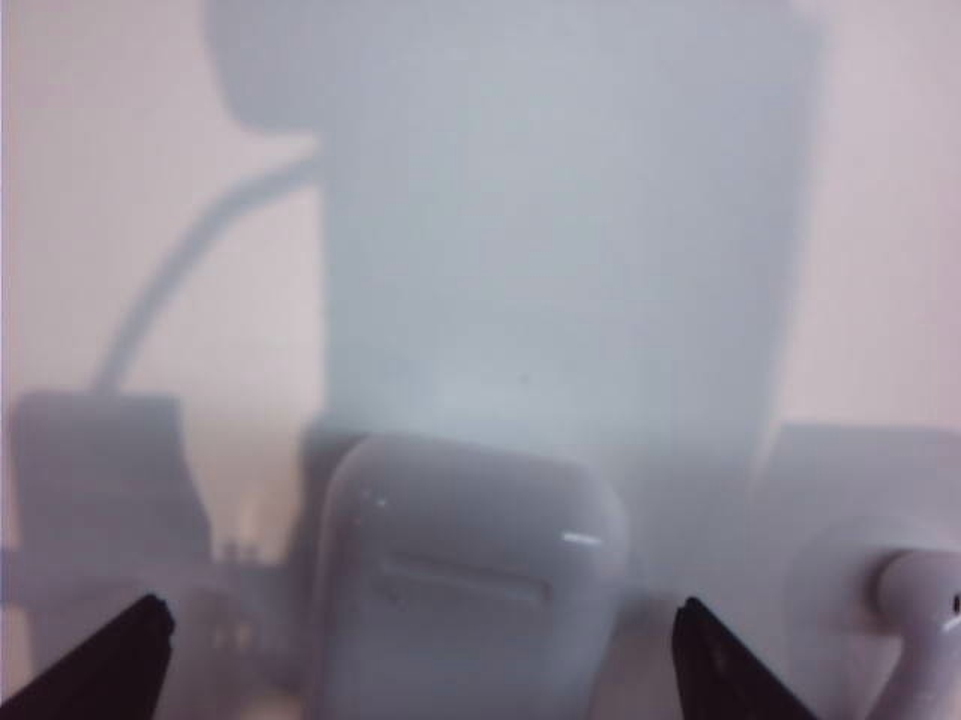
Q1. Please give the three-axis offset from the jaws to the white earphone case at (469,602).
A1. right 0.6 cm, then up 0.5 cm, then forward 0.0 cm

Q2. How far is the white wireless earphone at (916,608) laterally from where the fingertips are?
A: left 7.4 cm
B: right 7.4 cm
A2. B

